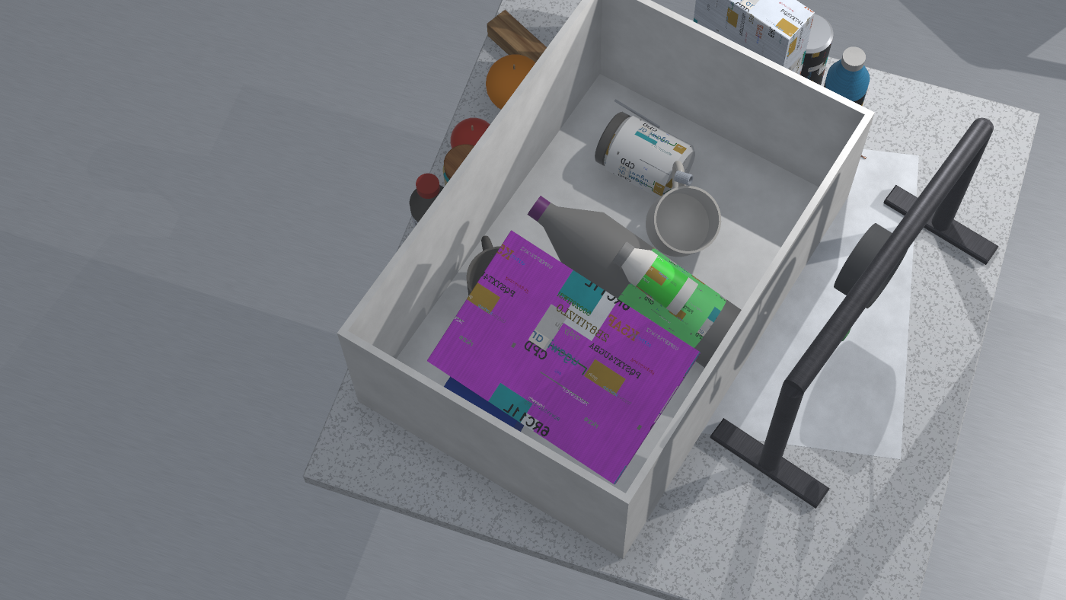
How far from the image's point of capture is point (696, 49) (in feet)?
7.156

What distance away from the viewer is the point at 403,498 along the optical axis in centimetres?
211.6

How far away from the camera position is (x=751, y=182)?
2294 millimetres

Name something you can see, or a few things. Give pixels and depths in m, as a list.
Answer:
- bottle (593, 261): 2.105 m
- cap (683, 177): 2.150 m

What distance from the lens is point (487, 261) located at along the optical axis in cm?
217.3

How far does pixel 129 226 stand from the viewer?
2.999 m

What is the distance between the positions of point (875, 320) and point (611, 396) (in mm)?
408

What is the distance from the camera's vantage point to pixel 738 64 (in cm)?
215.3

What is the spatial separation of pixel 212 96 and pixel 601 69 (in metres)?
1.021

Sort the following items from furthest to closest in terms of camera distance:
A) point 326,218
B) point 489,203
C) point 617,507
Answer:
1. point 326,218
2. point 489,203
3. point 617,507

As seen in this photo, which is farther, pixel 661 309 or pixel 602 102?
pixel 602 102

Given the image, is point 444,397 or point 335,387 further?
point 335,387

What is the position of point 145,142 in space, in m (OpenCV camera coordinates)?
(-0.711, -0.289, 3.072)

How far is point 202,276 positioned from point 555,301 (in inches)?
43.27

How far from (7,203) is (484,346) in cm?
134.0

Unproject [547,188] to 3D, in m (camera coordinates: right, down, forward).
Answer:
(0.019, -0.153, 2.297)

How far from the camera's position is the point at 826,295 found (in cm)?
222.3

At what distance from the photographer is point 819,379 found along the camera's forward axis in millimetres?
2173
